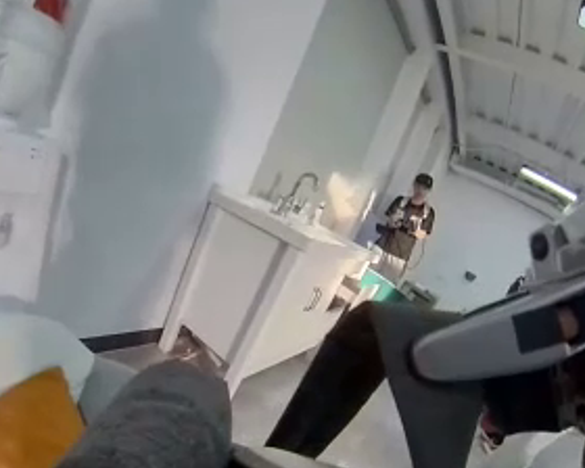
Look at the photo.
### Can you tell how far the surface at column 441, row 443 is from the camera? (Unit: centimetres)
about 13.7 centimetres

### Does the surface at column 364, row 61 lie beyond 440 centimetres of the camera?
no

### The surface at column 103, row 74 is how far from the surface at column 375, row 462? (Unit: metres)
about 1.858 metres

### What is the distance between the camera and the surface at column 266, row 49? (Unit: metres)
about 1.237 metres

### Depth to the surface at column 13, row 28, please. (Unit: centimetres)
about 36.3 centimetres

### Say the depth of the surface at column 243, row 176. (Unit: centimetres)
about 142.6 centimetres

